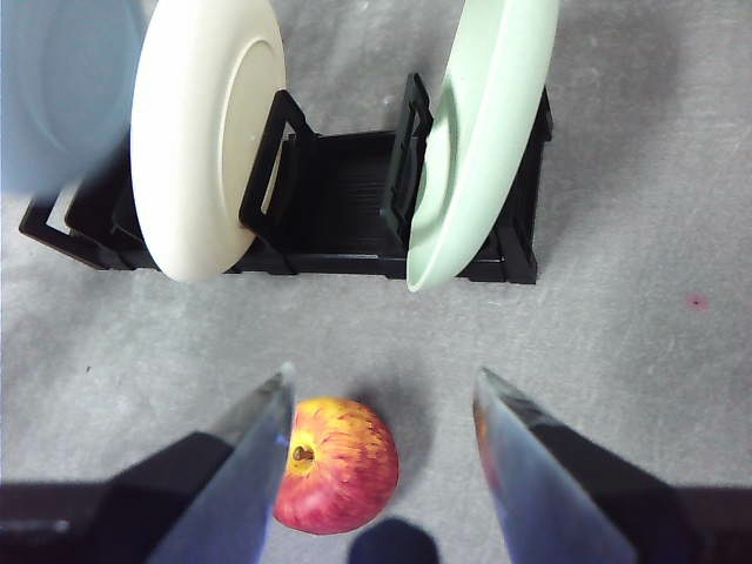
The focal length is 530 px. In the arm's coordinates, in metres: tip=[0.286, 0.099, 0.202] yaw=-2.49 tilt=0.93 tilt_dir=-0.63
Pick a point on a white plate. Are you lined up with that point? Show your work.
White plate: pixel (206, 134)
Spot straight below the gripper: (506, 486)
Offset right in the picture ≈ -0.112 m
Offset up in the picture ≈ 0.153 m
Picture right, in the arm's axes = (cos(yaw), sin(yaw)) = (cos(-2.49), sin(-2.49)) = (-0.795, -0.606)
Picture up, in the arm's axes = (-sin(yaw), cos(yaw)) = (0.606, -0.795)
Move = offset right × picture right + offset up × picture up = -0.112 × (-0.795, -0.606) + 0.153 × (0.606, -0.795) = (0.182, -0.054) m
Goal = tip + move = (0.286, 0.099) + (0.182, -0.054) = (0.468, 0.045) m
Distance to move = √(0.182² + (-0.054)²) = 0.190 m
Lined up (within 0.02 m)? 0.190 ≥ 0.02, so no
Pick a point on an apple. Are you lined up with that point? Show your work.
Apple: pixel (338, 467)
Spot straight below the gripper: (506, 486)
Offset right in the picture ≈ -0.073 m
Offset up in the picture ≈ 0.004 m
Picture right, in the arm's axes = (cos(yaw), sin(yaw)) = (cos(-2.49), sin(-2.49)) = (-0.795, -0.606)
Picture up, in the arm's axes = (-sin(yaw), cos(yaw)) = (0.606, -0.795)
Move = offset right × picture right + offset up × picture up = -0.073 × (-0.795, -0.606) + 0.004 × (0.606, -0.795) = (0.060, 0.041) m
Goal = tip + move = (0.286, 0.099) + (0.060, 0.041) = (0.346, 0.140) m
Distance to move = √(0.060² + 0.041²) = 0.073 m
Lined up (within 0.02 m)? 0.073 ≥ 0.02, so no
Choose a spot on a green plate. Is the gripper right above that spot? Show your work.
Green plate: pixel (482, 131)
Spot straight below the gripper: (506, 486)
Offset right in the picture ≈ 0.028 m, ignoring height (the point only appears left of the landing spot because of the viewpoint)
Offset up in the picture ≈ 0.101 m
Picture right, in the arm's axes = (cos(yaw), sin(yaw)) = (cos(-2.49), sin(-2.49)) = (-0.795, -0.606)
Picture up, in the arm's axes = (-sin(yaw), cos(yaw)) = (0.606, -0.795)
Move = offset right × picture right + offset up × picture up = 0.028 × (-0.795, -0.606) + 0.101 × (0.606, -0.795) = (0.039, -0.097) m
Goal = tip + move = (0.286, 0.099) + (0.039, -0.097) = (0.325, 0.002) m
Distance to move = √(0.039² + (-0.097)²) = 0.105 m
Lined up (within 0.02 m)? 0.105 ≥ 0.02, so no
